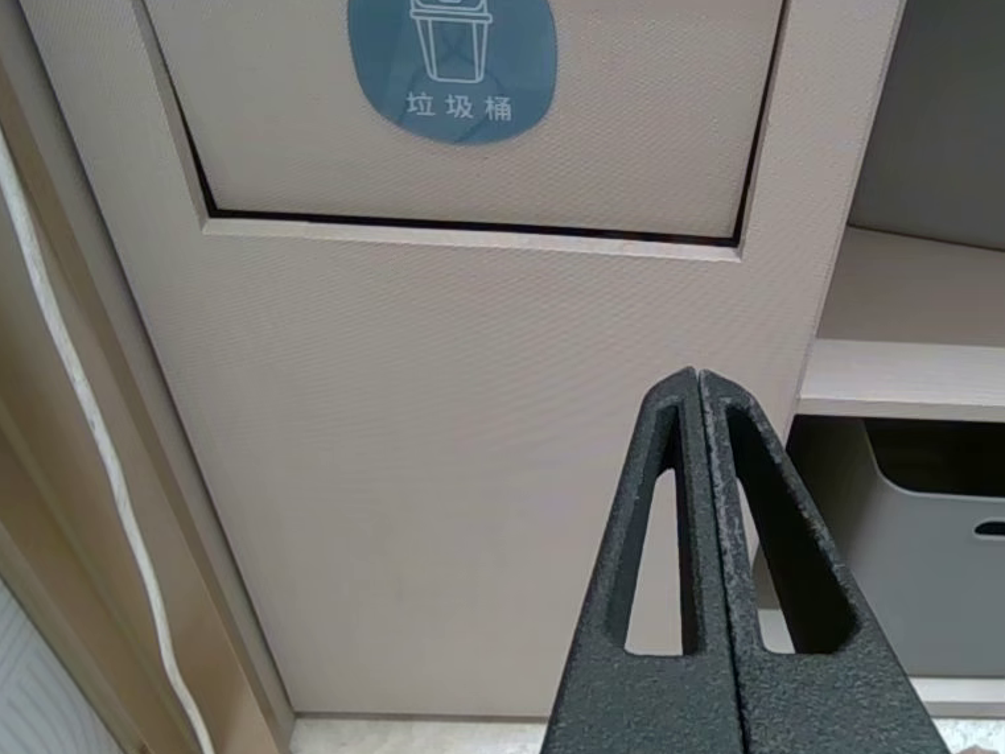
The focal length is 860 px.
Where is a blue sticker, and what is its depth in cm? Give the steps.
Location: (449, 16)
Edges: (352, 54), (555, 35)
Apparent size = √((555 − 352)² + (54 − 35)²) = 204 px
Real size ≈ 10.0 cm
Distance = focal length × real size ÷ apparent size = 860 × 10.0 ÷ 204 = 42.2 cm
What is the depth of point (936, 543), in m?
0.721
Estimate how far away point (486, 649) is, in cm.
79.2
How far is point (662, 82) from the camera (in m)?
0.430
